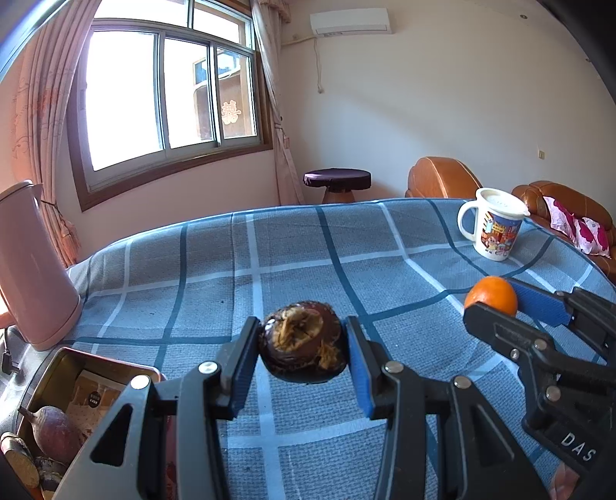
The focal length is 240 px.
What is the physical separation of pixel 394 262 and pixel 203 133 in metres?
1.692

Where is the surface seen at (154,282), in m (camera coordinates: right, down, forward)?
(-0.210, 0.028, 0.291)

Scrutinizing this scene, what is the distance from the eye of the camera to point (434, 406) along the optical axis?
60 millimetres

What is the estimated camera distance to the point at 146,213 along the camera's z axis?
1022 mm

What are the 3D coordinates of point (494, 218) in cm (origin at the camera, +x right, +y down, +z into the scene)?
(28.9, -6.7, 25.9)

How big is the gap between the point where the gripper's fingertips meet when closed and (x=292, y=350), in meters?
0.034

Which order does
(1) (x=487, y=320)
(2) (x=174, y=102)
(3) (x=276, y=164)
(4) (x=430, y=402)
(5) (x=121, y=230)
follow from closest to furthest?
(4) (x=430, y=402) < (1) (x=487, y=320) < (5) (x=121, y=230) < (2) (x=174, y=102) < (3) (x=276, y=164)

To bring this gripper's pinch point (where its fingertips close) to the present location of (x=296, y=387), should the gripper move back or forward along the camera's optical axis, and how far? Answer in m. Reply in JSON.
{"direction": "forward", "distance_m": 0.034}

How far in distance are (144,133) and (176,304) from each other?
1.293 metres

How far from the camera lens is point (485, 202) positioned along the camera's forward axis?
0.265 m

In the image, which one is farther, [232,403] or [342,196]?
[342,196]

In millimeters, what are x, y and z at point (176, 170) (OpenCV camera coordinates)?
(-723, -540, 1154)

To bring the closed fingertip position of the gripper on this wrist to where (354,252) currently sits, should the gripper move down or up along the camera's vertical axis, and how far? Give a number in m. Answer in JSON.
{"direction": "up", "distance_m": 0.049}

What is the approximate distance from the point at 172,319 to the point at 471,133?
2.686 m

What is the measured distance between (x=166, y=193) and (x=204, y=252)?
1.091 metres

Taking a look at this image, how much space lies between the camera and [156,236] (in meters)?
0.317

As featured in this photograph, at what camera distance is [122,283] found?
285 mm

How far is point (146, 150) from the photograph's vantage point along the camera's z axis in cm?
101.8

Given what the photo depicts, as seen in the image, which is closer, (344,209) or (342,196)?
(344,209)

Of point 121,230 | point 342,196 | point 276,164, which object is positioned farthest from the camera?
point 276,164

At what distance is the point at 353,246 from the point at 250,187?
176.5cm

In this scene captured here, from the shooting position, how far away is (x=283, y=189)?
2.330 meters

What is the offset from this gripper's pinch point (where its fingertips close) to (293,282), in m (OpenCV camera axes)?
(-0.009, -0.011, 0.154)

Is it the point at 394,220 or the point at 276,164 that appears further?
the point at 276,164

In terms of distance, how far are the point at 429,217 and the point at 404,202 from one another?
51mm

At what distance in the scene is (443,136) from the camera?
176.6 centimetres

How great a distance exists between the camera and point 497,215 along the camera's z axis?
0.252 metres
